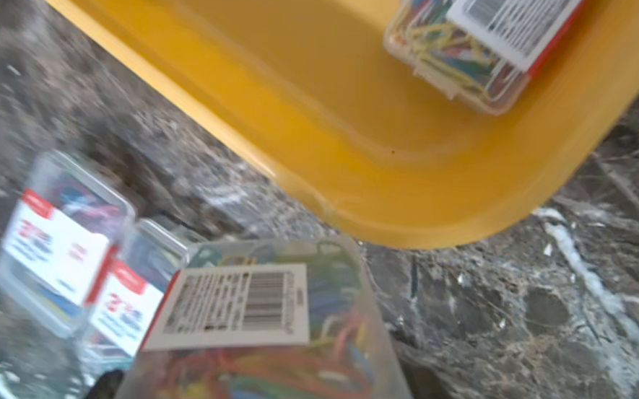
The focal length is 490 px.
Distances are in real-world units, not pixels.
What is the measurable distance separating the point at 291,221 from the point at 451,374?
8.7 cm

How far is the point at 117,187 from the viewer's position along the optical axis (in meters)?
0.220

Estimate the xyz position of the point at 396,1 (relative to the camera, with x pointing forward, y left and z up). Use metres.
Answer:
(0.189, -0.030, 0.074)

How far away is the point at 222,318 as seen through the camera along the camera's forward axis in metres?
0.102

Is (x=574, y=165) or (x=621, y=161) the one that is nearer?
(x=574, y=165)

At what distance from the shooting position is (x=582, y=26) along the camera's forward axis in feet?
0.534

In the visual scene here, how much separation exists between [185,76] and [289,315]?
90 millimetres

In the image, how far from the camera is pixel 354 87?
0.198 meters

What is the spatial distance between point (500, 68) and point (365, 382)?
0.118 meters

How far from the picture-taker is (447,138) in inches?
7.66

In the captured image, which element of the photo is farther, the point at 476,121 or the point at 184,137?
the point at 184,137

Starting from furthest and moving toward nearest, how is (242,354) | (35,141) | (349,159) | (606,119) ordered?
1. (35,141)
2. (349,159)
3. (606,119)
4. (242,354)

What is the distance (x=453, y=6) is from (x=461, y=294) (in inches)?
4.25

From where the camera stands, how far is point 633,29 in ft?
0.435

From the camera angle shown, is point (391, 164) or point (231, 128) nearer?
point (231, 128)

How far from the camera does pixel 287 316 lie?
0.103 m

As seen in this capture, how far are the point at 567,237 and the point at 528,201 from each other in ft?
0.249

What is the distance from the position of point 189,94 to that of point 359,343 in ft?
0.295

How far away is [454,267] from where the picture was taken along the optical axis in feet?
0.692

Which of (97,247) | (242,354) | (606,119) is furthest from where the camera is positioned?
(97,247)

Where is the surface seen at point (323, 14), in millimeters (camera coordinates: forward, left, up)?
(195, -1, 72)

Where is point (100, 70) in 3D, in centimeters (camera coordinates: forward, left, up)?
(22.4, 10.9, 5.9)

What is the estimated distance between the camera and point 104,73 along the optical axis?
0.224m
